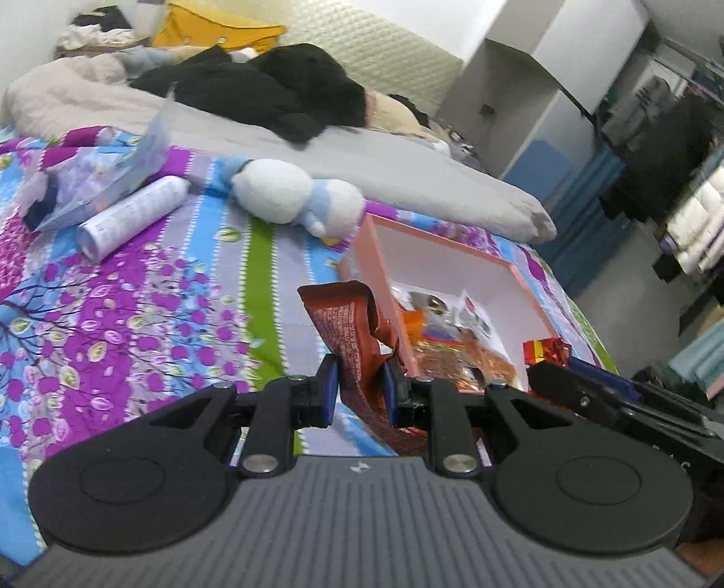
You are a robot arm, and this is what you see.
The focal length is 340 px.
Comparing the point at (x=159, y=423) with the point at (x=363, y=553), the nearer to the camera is the point at (x=363, y=553).
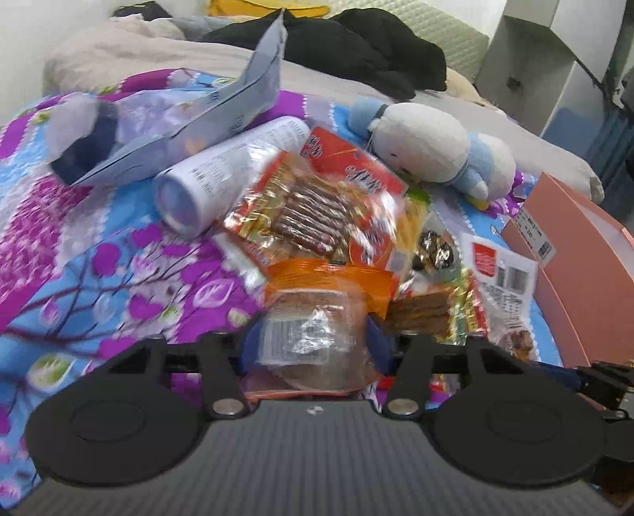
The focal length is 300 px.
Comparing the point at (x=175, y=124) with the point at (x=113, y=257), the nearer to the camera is the point at (x=113, y=257).
